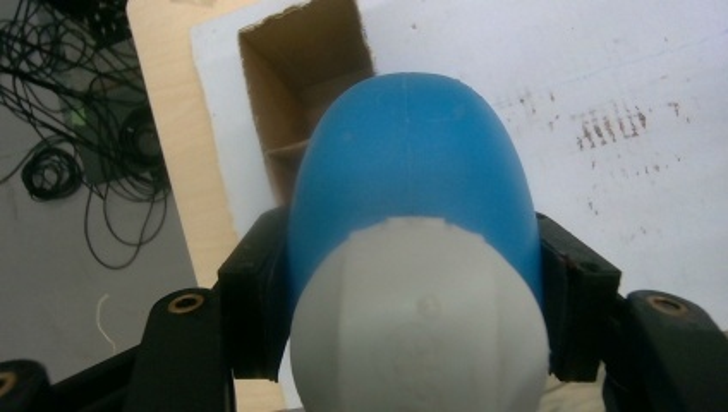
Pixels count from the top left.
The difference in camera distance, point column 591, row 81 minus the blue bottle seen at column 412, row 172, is 0.33 meters.
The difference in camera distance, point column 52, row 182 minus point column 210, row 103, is 0.80 meters.
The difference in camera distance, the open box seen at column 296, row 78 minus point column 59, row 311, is -0.96 meters.
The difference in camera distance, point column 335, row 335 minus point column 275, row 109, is -0.28 meters.
